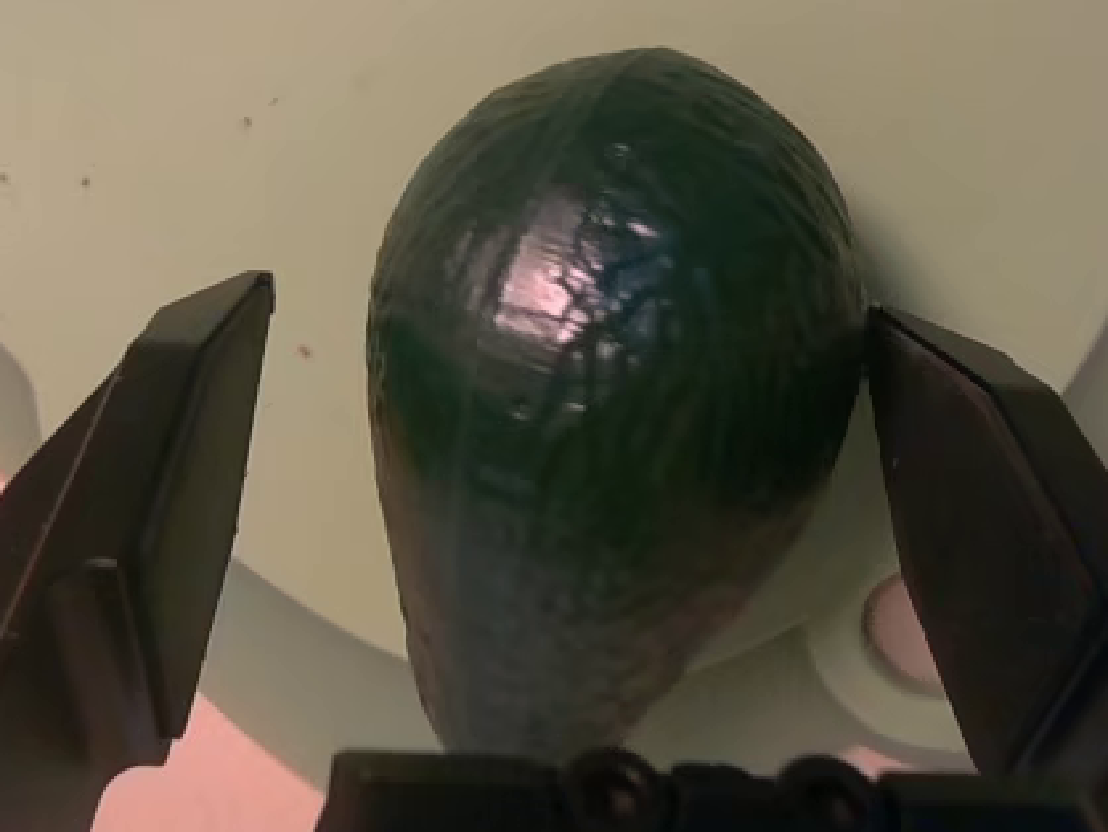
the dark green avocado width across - 5.2 centimeters
